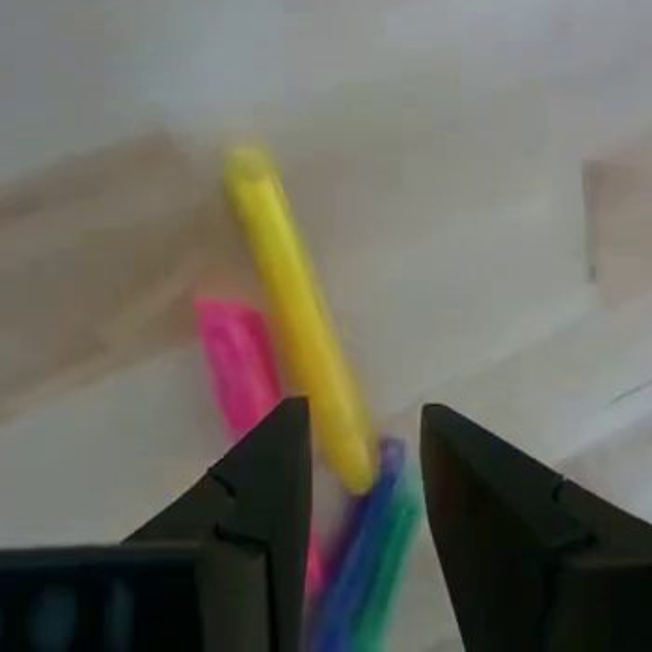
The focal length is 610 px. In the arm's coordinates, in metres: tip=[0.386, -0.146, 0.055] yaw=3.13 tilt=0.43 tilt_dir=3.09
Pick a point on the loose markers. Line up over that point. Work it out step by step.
Loose markers: pixel (298, 362)
Spot straight below the gripper: (298, 355)
Error right in the image: about 0.001 m
Error up in the image: about -0.002 m
Image right, in the arm's axes = (cos(yaw), sin(yaw)) = (cos(3.13), sin(3.13)) = (-1.000, 0.012)
Image up, in the arm's axes = (-sin(yaw), cos(yaw)) = (-0.012, -1.000)
Move = error right * image right + error up * image up = 0.001 * (-1.000, 0.012) + (-0.002) * (-0.012, -1.000) = (-0.001, 0.002) m
Target = tip + move = (0.386, -0.146) + (-0.001, 0.002) = (0.385, -0.144) m
Distance to move = sqrt((-0.001)^2 + 0.002^2) = 0.002 m
Lined up to begin with (within 0.02 m)? 0.002 < 0.02, so yes
